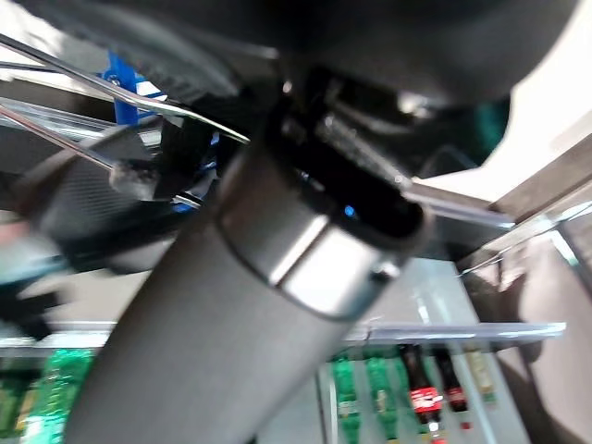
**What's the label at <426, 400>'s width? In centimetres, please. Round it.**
6 cm.

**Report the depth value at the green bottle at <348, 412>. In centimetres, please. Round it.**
73 cm.

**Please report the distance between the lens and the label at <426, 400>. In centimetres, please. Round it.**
62 cm.

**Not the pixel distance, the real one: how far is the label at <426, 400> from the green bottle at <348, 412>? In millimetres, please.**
216 mm.

